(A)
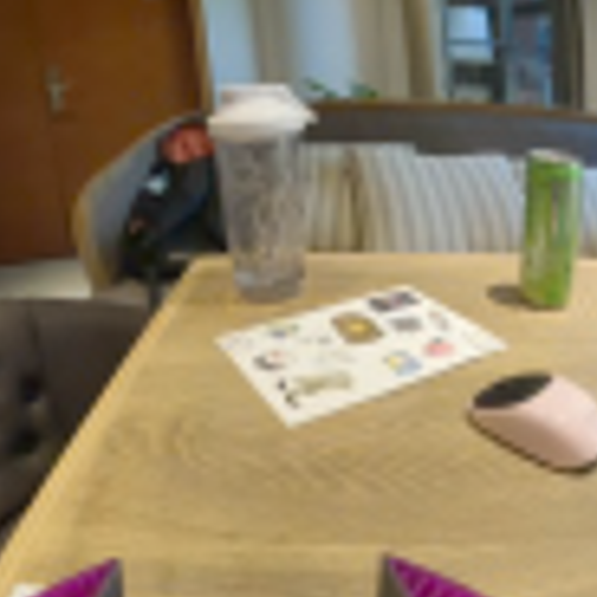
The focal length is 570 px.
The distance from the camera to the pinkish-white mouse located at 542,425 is 336 mm.
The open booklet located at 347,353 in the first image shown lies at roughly 481 mm from the camera.
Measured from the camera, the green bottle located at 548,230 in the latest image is 509 mm away.
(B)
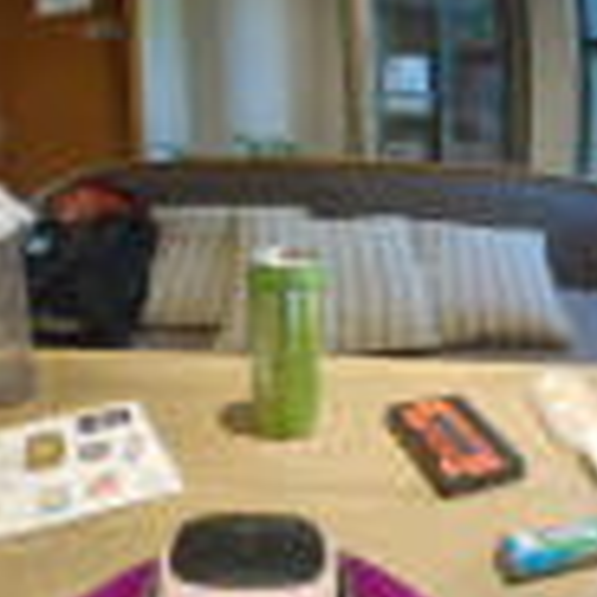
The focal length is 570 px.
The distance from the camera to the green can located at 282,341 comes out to 440 mm.
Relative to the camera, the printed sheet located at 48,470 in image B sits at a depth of 414 mm.
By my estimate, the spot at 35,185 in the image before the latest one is 3037 mm from the camera.
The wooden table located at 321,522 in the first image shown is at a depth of 306 mm.
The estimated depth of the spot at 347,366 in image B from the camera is 593 mm.
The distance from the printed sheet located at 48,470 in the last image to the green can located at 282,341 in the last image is 218 mm.
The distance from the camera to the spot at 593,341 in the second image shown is 1120 mm.
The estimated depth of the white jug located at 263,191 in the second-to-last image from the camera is 535 mm.
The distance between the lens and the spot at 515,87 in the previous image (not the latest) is 2458 mm.
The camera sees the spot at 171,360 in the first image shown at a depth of 488 mm.
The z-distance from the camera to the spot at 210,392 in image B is 544 mm.
